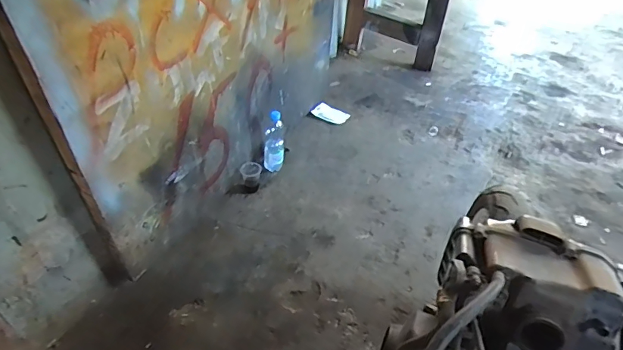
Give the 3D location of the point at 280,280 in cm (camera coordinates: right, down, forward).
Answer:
(-9.0, 30.8, 125.0)

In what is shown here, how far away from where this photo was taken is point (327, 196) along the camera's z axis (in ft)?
5.02

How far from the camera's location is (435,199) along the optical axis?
150.7 cm

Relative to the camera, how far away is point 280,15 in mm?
1383

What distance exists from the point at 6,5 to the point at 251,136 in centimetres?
87.4

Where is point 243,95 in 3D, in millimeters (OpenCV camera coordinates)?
(-213, -251, 1349)

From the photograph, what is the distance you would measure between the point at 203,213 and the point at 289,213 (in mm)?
289

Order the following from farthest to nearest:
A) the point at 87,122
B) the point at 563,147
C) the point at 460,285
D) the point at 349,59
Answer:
the point at 349,59, the point at 563,147, the point at 87,122, the point at 460,285

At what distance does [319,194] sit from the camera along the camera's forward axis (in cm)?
153.7

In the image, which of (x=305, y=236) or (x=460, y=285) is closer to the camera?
(x=460, y=285)

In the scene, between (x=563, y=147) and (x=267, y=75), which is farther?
(x=563, y=147)

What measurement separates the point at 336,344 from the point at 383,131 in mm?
964

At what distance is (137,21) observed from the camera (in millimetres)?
884

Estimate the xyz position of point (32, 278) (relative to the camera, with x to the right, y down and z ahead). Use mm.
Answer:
(-620, 230, 950)

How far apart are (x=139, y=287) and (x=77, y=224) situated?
0.29 meters

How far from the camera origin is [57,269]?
100.2 centimetres

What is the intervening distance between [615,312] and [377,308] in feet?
2.38

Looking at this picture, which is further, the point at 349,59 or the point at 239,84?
the point at 349,59

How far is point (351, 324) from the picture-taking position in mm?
1150

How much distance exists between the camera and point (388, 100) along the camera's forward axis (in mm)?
2010

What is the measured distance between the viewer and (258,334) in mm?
1128

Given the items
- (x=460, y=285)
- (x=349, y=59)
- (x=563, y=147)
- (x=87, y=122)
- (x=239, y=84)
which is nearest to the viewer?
(x=460, y=285)

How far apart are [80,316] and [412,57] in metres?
1.90
